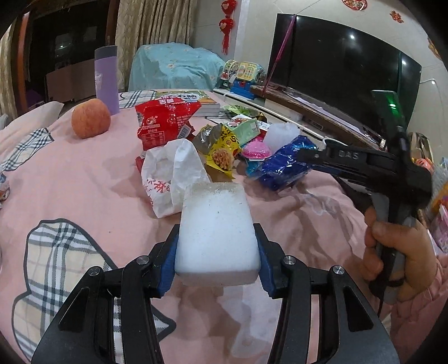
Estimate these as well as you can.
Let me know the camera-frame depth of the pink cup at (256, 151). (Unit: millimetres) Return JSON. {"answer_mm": 241}
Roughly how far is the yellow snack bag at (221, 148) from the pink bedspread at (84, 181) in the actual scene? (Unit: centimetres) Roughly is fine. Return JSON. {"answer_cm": 20}
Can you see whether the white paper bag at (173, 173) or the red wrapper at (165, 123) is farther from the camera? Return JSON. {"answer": "red wrapper"}
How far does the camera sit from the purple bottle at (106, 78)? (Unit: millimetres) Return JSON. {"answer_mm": 305}
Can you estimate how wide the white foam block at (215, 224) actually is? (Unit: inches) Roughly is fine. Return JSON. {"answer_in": 2}
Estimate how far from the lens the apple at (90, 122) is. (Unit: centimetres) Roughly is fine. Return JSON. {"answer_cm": 27}
